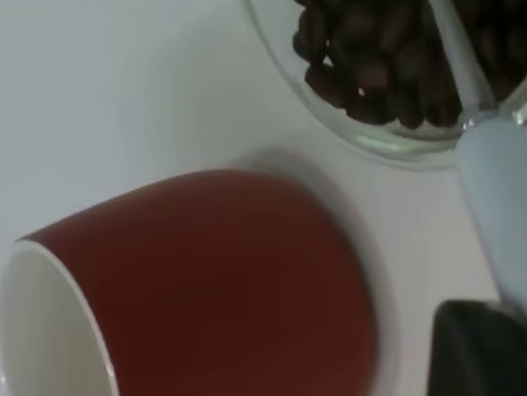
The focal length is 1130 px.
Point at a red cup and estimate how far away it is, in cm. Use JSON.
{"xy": [189, 324], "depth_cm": 29.5}
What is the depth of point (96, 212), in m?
0.330
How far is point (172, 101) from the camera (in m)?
0.406
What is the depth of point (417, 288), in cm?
31.1
